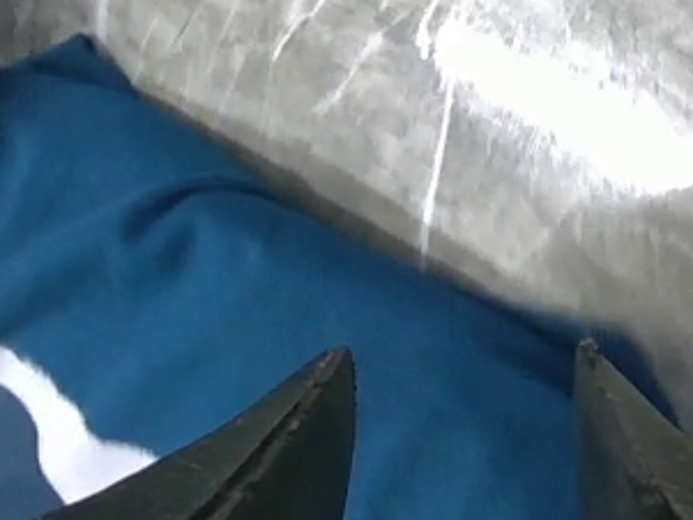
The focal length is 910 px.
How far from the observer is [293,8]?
18.7cm

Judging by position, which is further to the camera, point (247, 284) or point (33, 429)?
point (33, 429)

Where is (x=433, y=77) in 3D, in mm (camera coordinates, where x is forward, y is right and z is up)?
(166, 16, 34)

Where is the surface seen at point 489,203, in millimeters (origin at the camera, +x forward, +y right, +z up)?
(165, 26, 10)

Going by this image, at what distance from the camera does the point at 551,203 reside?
155mm

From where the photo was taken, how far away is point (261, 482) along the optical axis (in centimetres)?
9.6

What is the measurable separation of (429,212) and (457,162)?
0.01 meters

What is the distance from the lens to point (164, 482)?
0.312 feet

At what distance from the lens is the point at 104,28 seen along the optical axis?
23.6cm

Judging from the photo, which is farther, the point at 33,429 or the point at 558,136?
the point at 33,429

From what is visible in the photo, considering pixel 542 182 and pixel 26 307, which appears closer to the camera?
pixel 542 182

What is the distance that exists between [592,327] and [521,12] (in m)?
0.06

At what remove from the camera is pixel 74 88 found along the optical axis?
0.23 metres

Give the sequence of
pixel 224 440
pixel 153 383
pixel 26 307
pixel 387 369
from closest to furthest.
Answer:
pixel 224 440 < pixel 387 369 < pixel 153 383 < pixel 26 307

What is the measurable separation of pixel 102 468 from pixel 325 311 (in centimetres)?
8.4

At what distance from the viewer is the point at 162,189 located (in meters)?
0.21

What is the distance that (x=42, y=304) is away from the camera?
233 mm

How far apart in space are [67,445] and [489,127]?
142mm

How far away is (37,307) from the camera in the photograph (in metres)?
0.23

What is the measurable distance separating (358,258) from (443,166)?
27 mm

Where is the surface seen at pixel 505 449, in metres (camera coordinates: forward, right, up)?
(0.163, 0.029, -0.035)

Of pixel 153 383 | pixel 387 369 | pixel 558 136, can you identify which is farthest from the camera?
pixel 153 383

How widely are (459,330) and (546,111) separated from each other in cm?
4.5
